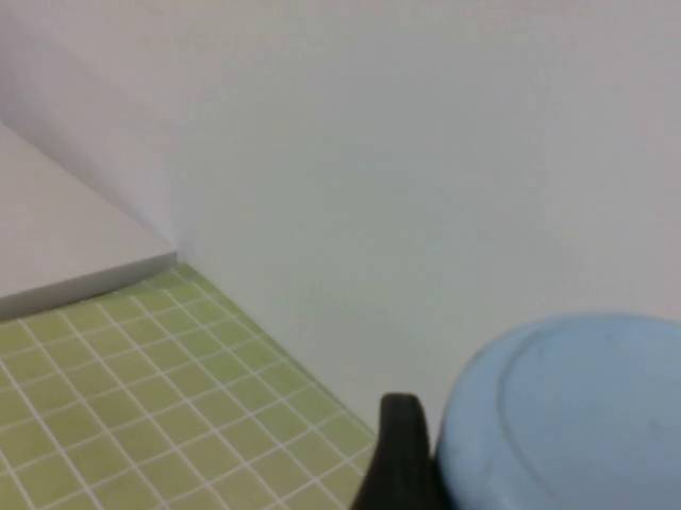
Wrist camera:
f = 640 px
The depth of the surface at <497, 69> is 45.7 cm.
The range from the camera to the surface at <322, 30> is 56.3 cm.
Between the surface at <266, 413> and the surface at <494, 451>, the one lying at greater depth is the surface at <266, 413>.
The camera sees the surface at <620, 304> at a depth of 43.4 cm.
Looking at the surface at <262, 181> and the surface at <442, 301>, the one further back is the surface at <262, 181>.
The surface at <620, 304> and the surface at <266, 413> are 36.2 cm apart.
